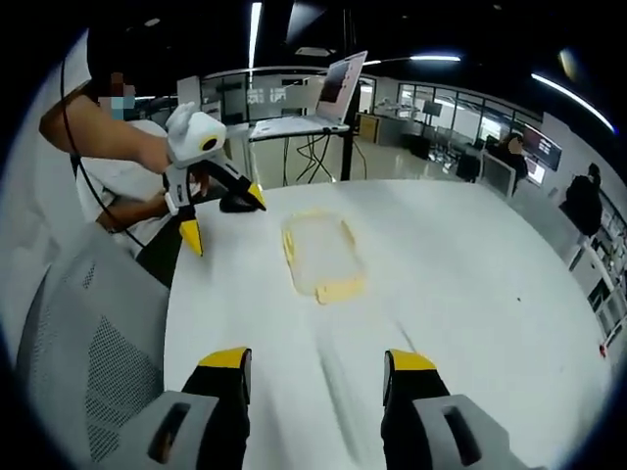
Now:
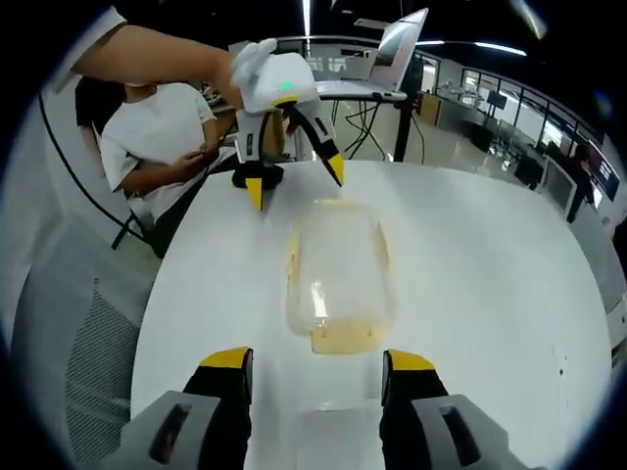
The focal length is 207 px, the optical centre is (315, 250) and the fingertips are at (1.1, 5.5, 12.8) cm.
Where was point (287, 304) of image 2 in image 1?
[292, 278]
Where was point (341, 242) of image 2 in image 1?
[319, 237]
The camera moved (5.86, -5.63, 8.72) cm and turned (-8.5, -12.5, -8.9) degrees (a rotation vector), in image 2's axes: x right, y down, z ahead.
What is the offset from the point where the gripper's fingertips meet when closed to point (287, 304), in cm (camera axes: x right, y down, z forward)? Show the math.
Same point in image 1: (292, 278)
Lens distortion: small
With the camera's turn undone = (292, 278) rotated by (8.5, 12.5, 8.9) degrees = (336, 247)
Shift in y = 247 − 304 = -57 px
Pixels from centre = 247 − 250 = -3 px
Depth = (focal length × move down − pixels from centre × move ahead) / shift = (207 × (-5.63) − (-3) × 8.72) / (-57) = (-1165.41 − (-26.16)) / (-57) = -1139.25 / (-57) = 20.0 cm
Right of the camera = (x − centre x) × depth / focal length = (287 − 315) × 20.0 / 207 = -2.7 cm
Down from the camera = (y − centre y) × depth / focal length = (304 − 250) × 20.0 / 207 = 5.2 cm
Offset = (right, down, depth) − fingertips = (-2.7, 5.2, 20.0) − (1.1, 5.5, 12.8) = (-3.8, -0.3, 7.2) cm
Between the fingers? no
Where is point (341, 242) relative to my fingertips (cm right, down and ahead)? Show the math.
Same point in image 1: (319, 237)
Lens distortion: small
With the camera's turn undone = (319, 237) rotated by (8.5, 12.5, 8.9) degrees = (370, 209)
Shift in y = 209 − 242 = -33 px
Pixels from centre = 209 − 250 = -41 px
Depth = (focal length × move down − pixels from centre × move ahead) / shift = (207 × (-5.63) − (-41) × 8.72) / (-33) = (-1165.41 − (-357.52)) / (-33) = -807.89 / (-33) = 24.5 cm
Right of the camera = (x − centre x) × depth / focal length = (341 − 315) × 24.5 / 207 = 3.1 cm
Down from the camera = (y − centre y) × depth / focal length = (242 − 250) × 24.5 / 207 = -0.9 cm
Offset = (right, down, depth) − fingertips = (3.1, -0.9, 24.5) − (1.1, 5.5, 12.8) = (2.0, -6.4, 11.7) cm
Between the fingers? no
